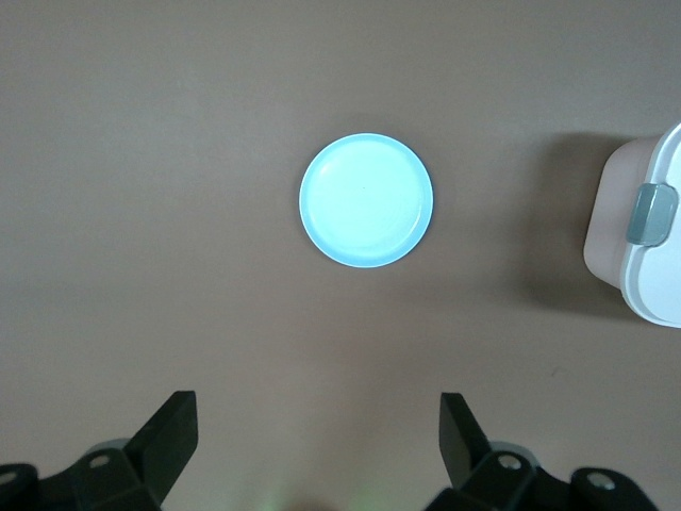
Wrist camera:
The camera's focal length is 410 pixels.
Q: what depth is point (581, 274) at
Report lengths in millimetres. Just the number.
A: 604
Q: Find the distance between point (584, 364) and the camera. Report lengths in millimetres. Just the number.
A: 631
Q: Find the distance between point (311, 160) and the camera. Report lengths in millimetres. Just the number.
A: 584
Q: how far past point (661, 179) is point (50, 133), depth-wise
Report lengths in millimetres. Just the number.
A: 159
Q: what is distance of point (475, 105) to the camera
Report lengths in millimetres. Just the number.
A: 563
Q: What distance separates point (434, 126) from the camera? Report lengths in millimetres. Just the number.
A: 570
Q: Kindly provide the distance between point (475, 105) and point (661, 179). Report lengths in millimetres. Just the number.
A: 240
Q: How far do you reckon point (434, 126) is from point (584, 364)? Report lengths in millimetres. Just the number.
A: 430
